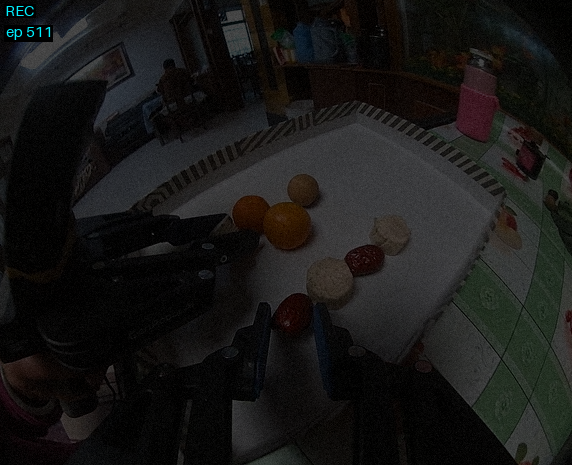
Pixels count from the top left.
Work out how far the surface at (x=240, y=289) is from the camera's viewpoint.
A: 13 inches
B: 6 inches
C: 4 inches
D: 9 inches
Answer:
B
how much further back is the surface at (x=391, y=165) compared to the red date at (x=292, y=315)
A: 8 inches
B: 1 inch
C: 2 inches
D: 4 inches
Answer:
D
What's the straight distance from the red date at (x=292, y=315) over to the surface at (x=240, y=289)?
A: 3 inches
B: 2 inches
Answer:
B
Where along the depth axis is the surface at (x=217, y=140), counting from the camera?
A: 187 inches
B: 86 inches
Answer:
B
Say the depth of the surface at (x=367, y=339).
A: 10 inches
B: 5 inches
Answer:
B
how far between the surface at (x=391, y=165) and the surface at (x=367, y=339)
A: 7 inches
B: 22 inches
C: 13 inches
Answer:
A
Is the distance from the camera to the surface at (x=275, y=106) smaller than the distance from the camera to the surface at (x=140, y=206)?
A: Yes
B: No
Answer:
B
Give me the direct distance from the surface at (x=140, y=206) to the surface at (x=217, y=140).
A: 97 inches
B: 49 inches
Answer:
A
